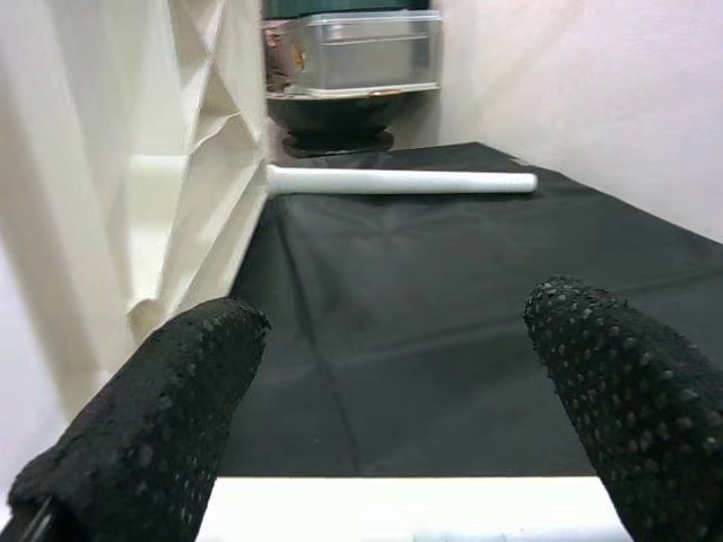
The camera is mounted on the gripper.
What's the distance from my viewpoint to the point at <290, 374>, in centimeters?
Roughly 31.2 cm.
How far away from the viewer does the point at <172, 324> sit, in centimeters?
Roughly 7.9 cm.
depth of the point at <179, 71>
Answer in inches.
Roughly 11.0 in.
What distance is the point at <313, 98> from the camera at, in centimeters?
Roughly 98.5 cm.
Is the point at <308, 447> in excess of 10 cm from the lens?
Yes.
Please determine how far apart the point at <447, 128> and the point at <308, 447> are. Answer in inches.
Roughly 36.1 in.
